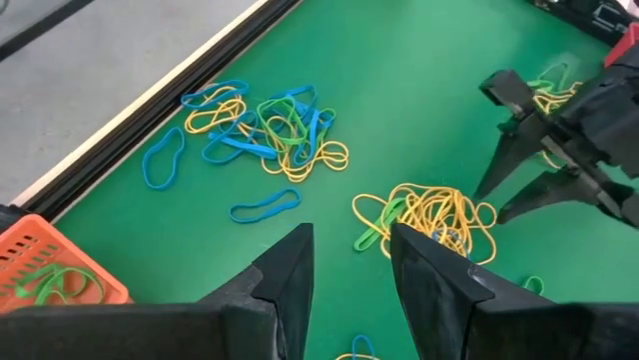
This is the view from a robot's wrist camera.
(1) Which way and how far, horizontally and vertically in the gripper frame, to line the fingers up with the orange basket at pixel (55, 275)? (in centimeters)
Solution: Go 24.8 centimeters left and 11.9 centimeters down.
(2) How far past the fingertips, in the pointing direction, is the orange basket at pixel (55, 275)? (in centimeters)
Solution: 14.2 centimeters from the fingertips.
